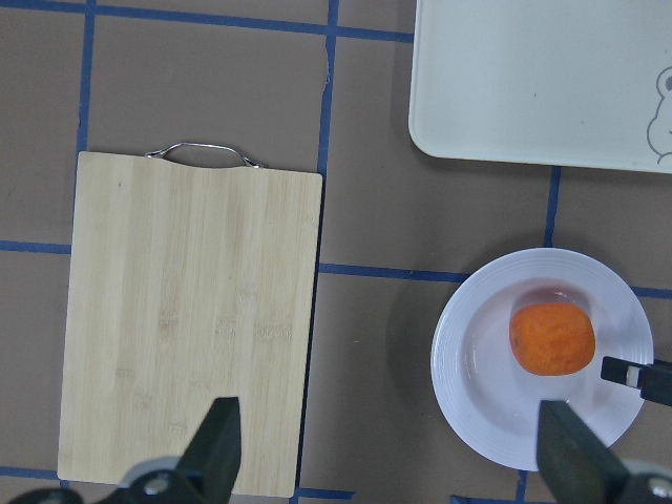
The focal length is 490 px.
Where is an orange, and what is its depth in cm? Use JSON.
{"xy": [551, 336], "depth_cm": 44.7}
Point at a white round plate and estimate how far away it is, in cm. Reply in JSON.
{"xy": [488, 396], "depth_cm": 50.9}
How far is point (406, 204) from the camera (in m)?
0.507
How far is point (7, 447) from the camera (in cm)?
51.6
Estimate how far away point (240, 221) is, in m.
0.499
